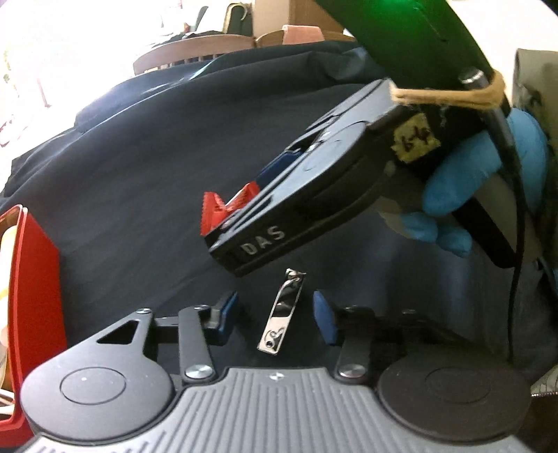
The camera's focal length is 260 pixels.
- Could you check which is nearer to the camera, the shiny metal nail clipper or the bench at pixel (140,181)?
- the shiny metal nail clipper
- What distance separates the shiny metal nail clipper at pixel (281,312) from the bench? Give it in cm.
- 20 cm
